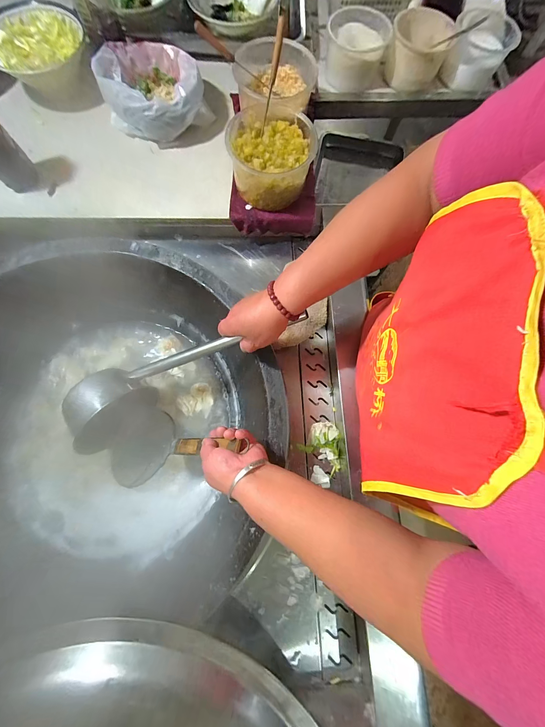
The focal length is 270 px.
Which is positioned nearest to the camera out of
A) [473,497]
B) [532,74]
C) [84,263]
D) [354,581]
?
[473,497]

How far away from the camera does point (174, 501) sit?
0.525 meters

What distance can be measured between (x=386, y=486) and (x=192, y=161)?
655mm

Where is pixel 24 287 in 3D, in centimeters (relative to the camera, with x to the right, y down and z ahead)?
(-46.0, -14.1, 50.1)

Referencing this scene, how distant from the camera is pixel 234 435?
15.35 inches

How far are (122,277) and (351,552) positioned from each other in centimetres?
59.0

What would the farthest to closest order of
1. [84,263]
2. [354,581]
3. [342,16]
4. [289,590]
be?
1. [342,16]
2. [84,263]
3. [289,590]
4. [354,581]

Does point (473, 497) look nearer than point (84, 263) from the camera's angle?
Yes

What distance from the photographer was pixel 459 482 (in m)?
0.172

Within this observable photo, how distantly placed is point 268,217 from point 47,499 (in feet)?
2.240

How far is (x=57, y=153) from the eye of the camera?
55.0 centimetres

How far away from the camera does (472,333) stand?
0.183 meters

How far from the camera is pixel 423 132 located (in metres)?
1.142

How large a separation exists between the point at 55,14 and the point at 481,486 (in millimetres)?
1012

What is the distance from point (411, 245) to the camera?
31.4 cm

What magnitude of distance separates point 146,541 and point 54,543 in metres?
0.162

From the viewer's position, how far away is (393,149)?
1.184m

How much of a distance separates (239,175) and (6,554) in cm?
76.2

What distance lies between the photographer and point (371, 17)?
1.968ft

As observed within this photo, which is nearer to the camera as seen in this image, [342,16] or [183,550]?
[183,550]

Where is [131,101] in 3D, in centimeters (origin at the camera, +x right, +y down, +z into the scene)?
(-25.1, -46.7, 48.3)

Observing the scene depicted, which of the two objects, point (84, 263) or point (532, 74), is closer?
point (532, 74)

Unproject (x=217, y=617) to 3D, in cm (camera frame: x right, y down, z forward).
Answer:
(-7.6, 34.9, 37.2)
